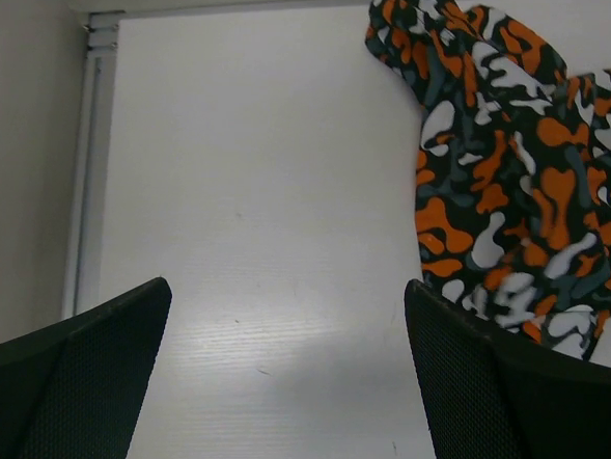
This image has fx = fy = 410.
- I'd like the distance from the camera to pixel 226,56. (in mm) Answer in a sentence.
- Pixel 226,56 sits about 517 mm away.
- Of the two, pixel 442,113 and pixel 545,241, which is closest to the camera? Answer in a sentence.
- It's pixel 545,241.
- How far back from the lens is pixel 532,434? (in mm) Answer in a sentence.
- It's about 65 mm away.
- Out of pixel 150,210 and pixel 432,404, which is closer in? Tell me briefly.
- Pixel 432,404, by the look of it.
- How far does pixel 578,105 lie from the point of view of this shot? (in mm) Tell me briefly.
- Roughly 455 mm from the viewpoint.
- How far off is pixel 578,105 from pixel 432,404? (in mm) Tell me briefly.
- ~472 mm
